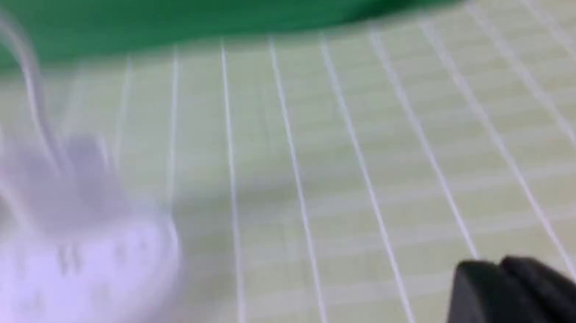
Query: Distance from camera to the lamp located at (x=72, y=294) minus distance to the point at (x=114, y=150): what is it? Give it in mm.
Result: -166
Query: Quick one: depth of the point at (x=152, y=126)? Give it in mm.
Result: 584
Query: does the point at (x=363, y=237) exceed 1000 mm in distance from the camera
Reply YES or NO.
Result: NO
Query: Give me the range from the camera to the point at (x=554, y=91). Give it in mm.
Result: 527
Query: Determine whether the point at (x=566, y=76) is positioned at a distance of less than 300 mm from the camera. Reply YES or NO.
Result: NO
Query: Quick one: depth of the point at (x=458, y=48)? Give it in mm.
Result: 598
